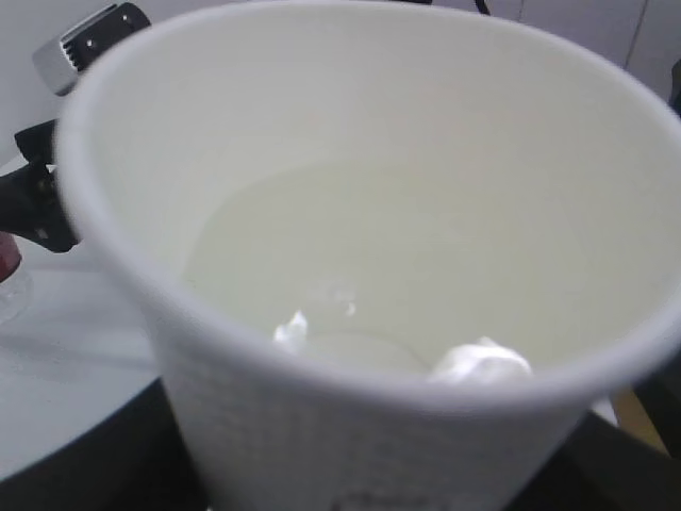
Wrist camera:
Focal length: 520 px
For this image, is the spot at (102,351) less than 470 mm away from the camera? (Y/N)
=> Y
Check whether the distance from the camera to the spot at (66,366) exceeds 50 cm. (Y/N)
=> N
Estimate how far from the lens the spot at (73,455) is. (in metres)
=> I'd say 0.068 m.
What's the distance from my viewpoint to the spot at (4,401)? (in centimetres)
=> Its depth is about 33.1 cm.
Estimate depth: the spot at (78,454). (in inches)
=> Roughly 2.7 in from the viewpoint.
